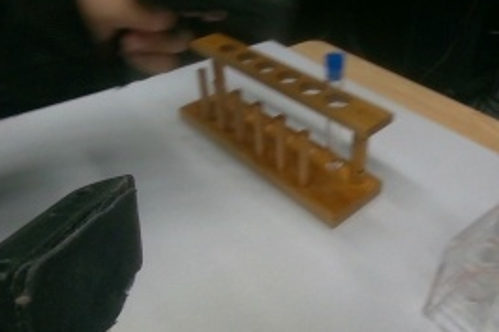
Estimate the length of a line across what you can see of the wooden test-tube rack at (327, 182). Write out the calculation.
Actual size ~ 10.0 cm
Edge pixels: (259, 174), (305, 75)
Size in pixels = sqrt((305 - 259)**2 + (174 - 75)**2) = 109 px
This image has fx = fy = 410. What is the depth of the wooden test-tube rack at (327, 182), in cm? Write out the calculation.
Depth = focal length * actual size / size in pixels = 410 * 10.0 / 109 = 37.6 cm
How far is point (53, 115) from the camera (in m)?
0.482
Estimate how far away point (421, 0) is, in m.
1.485
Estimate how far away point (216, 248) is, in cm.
32.6
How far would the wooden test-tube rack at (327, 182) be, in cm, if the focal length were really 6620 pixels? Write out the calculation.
Depth = focal length * actual size / size in pixels = 6620 * 10.0 / 109 = 607.3 cm
